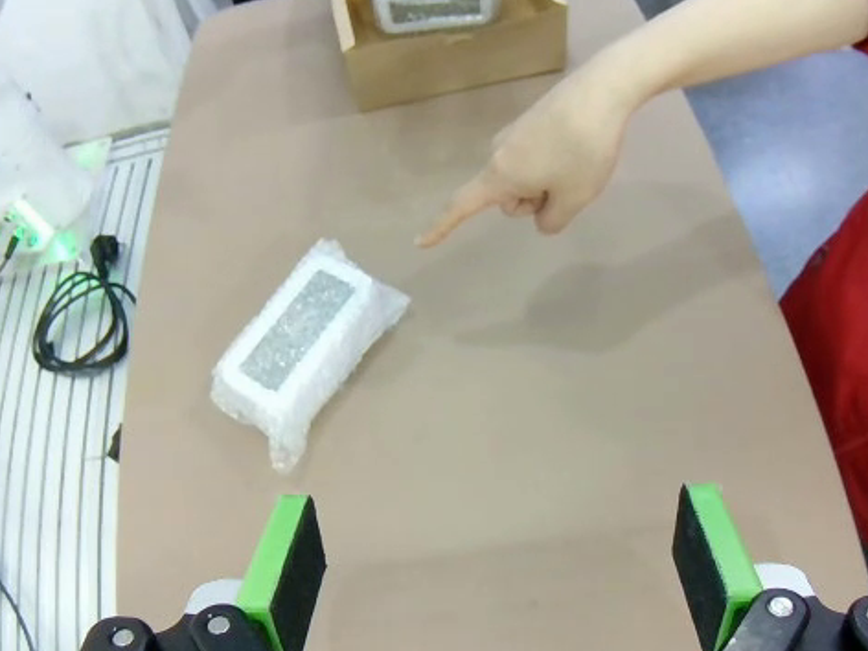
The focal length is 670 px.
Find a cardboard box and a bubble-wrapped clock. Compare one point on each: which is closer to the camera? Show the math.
Cardboard box: at (449, 50), depth ≈ 67.1 cm
Bubble-wrapped clock: at (302, 346), depth ≈ 50.3 cm
Comparison: 50.3 < 67.1
Closer to the camera: bubble-wrapped clock
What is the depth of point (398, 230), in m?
0.62
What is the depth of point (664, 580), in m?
0.45
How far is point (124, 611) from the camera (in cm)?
45.2
